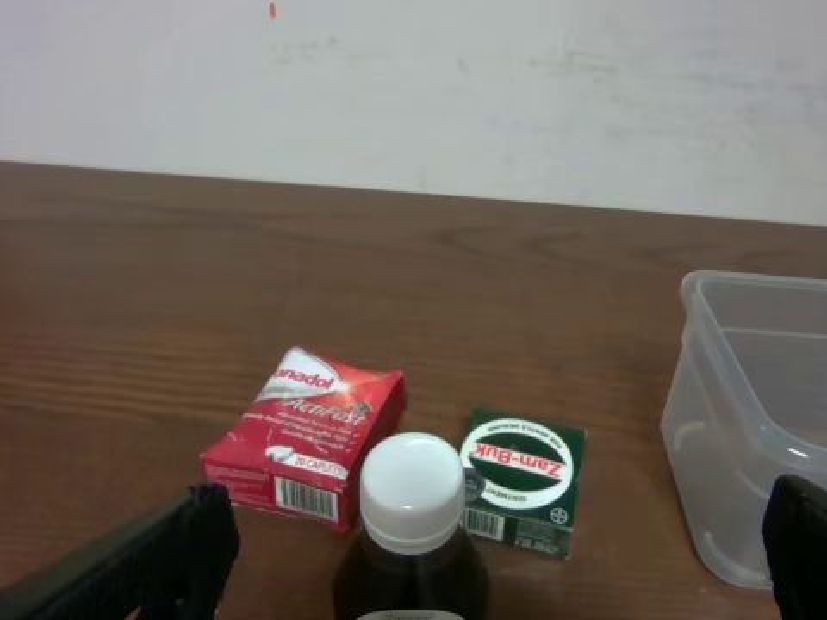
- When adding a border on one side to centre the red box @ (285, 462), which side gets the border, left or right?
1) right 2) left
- 2
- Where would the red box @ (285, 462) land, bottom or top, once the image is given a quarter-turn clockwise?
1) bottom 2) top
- 2
